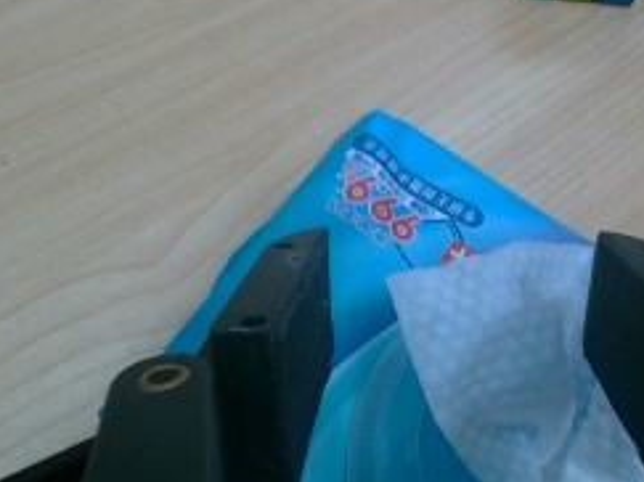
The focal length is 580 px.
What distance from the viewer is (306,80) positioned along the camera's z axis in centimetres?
24.3

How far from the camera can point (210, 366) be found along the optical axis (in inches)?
2.89

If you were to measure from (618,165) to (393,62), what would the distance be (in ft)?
0.338

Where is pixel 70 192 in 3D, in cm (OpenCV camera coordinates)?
(-9.2, -1.8, 22.9)

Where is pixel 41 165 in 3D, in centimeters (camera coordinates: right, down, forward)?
(-10.4, -2.8, 23.5)

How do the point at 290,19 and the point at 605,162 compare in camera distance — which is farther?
the point at 290,19

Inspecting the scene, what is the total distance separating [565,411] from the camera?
0.348 ft

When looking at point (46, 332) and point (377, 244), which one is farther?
point (46, 332)

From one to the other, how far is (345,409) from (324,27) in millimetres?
188

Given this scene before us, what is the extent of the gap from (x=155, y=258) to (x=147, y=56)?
0.300 feet

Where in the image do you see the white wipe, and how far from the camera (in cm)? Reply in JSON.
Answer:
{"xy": [510, 377], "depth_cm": 10.6}

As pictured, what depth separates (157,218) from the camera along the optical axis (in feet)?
0.729

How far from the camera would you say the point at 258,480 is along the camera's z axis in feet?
0.257

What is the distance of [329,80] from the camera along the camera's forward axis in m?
0.243

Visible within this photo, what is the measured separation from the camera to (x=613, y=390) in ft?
0.285

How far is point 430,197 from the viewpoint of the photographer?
0.145 metres

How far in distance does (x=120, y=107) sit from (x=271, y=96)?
59mm
